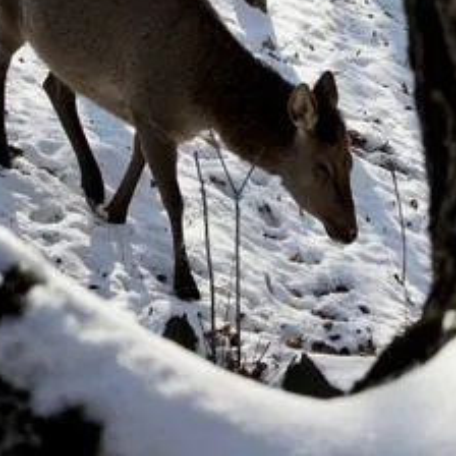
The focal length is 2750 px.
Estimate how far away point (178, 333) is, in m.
9.656
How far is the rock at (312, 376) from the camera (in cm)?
834.4
